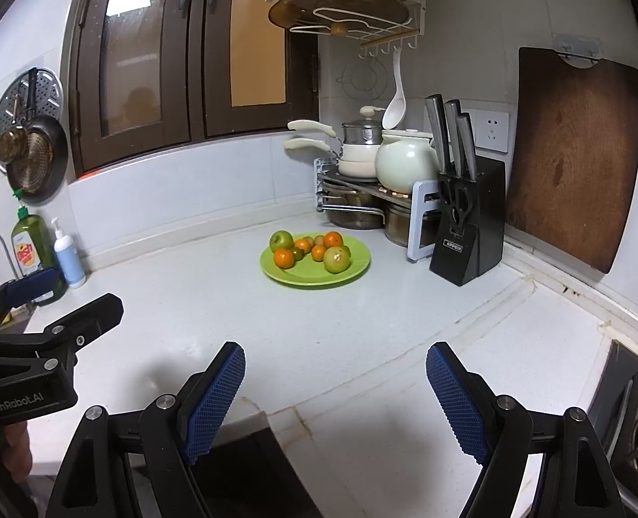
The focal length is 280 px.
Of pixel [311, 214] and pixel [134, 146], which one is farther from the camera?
pixel [311, 214]
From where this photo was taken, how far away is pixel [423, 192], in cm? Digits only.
48
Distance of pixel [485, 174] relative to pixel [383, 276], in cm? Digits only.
26
